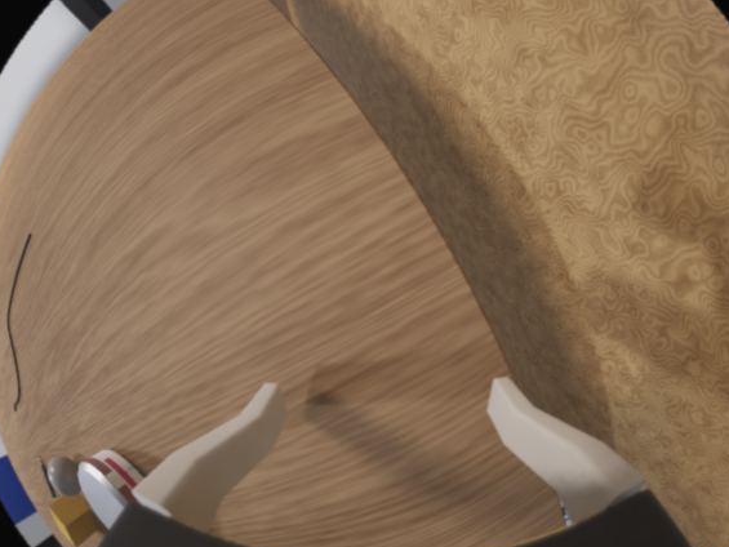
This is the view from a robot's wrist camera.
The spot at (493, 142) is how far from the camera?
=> 20.0 cm.
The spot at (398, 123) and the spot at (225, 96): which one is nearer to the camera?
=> The spot at (225, 96).
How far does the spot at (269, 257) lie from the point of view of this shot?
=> 11.9 cm.
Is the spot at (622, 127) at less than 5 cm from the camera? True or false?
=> False.
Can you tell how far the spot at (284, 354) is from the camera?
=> 11.5 cm.
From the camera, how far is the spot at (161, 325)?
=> 11.8 cm.
